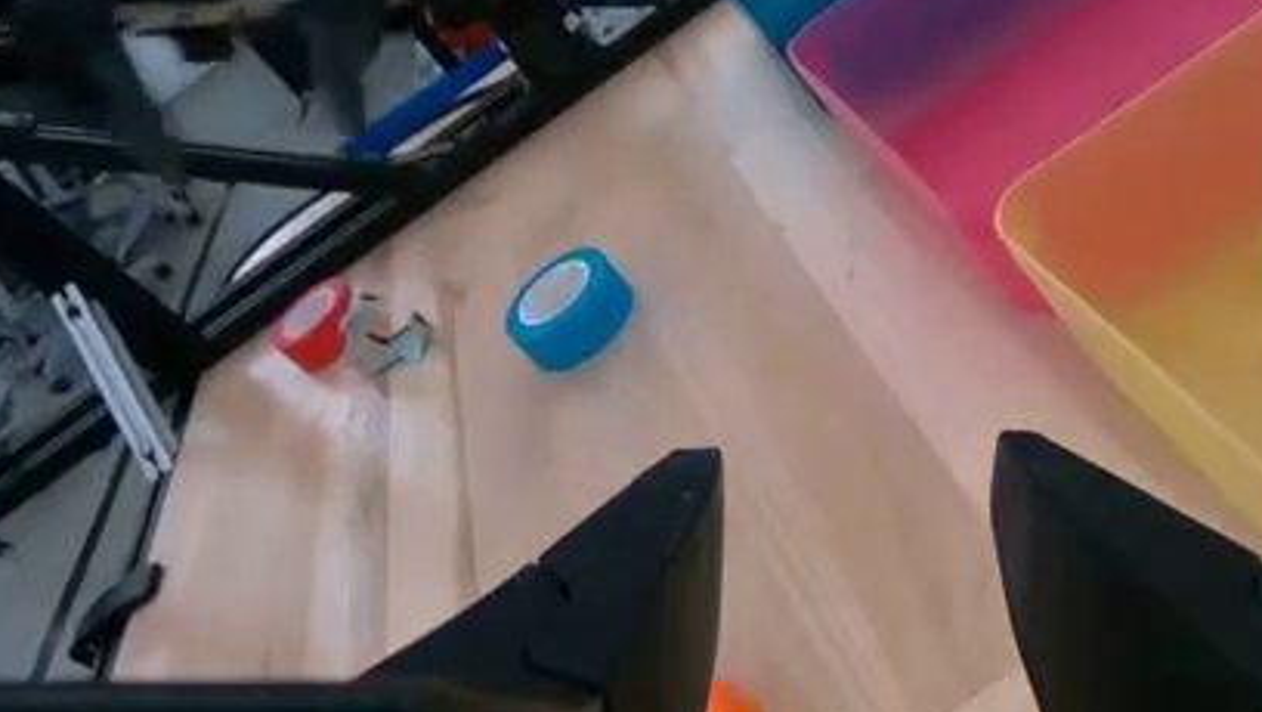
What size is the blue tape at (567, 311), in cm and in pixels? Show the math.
Actual size ~ 6.2 cm
Edges: (518, 349), (619, 273)
Size in pixels = sqrt((619 - 518)**2 + (349 - 273)**2) = 126 px
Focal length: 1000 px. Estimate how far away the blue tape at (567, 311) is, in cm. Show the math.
Distance from the camera = focal length * actual size / size in pixels = 1000 * 6.2 / 126 = 49.2 cm
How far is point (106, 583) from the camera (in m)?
0.583
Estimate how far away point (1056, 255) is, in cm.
32.0
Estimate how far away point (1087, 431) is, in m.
0.315
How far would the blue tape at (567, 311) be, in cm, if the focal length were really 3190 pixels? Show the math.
Distance from the camera = focal length * actual size / size in pixels = 3190 * 6.2 / 126 = 157.0 cm
